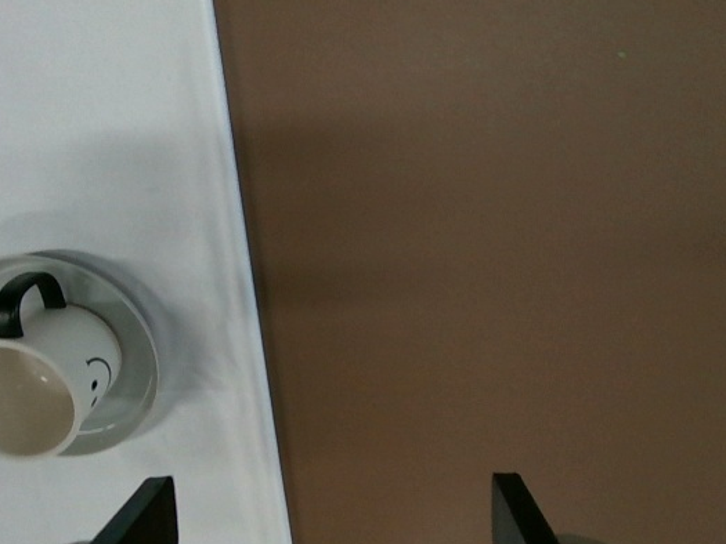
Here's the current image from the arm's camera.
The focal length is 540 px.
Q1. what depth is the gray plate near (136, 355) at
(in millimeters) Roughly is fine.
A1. 452 mm

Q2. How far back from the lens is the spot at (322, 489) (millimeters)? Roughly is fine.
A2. 497 mm

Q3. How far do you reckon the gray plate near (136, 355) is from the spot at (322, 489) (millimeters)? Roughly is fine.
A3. 209 mm

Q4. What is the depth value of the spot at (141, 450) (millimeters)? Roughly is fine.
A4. 489 mm

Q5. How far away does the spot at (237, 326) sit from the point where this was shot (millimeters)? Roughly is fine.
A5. 448 mm

